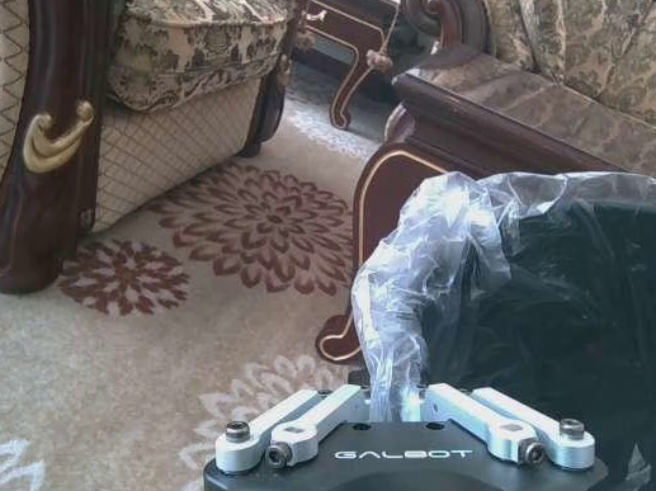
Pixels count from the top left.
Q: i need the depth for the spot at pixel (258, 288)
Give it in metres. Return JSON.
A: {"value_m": 1.011}
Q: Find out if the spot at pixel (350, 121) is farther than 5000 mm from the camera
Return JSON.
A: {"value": false}
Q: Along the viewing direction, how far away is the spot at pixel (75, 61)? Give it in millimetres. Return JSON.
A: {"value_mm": 673}
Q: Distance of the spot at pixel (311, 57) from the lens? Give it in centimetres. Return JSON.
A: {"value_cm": 269.5}
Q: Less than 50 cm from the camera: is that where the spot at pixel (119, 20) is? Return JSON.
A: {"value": false}
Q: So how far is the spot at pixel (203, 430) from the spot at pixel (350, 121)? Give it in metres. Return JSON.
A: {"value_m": 1.673}
